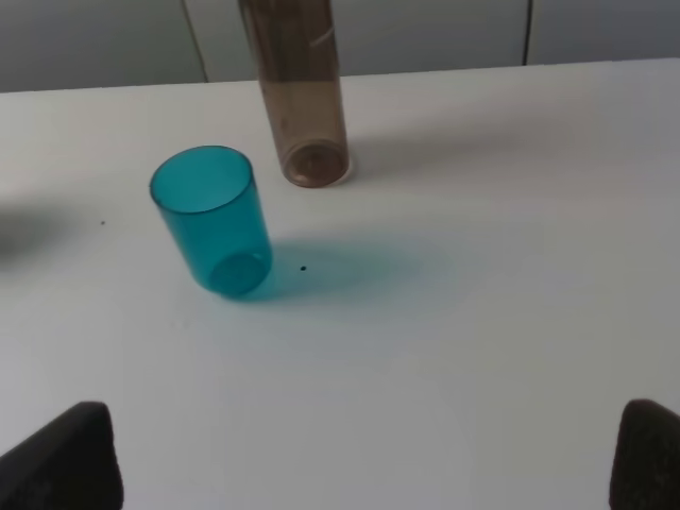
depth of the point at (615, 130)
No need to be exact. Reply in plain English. The depth is 57 cm.
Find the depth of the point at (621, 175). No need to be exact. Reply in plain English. Close to 53 cm.
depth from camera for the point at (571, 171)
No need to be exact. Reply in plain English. I'd estimate 54 cm.
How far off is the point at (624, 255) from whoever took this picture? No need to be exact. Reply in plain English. I'd say 47 cm.
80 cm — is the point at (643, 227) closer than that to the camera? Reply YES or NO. YES
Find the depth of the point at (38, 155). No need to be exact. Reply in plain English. The camera is 60 cm from the point at (38, 155).
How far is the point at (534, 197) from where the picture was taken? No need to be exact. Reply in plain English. Looks like 52 cm.
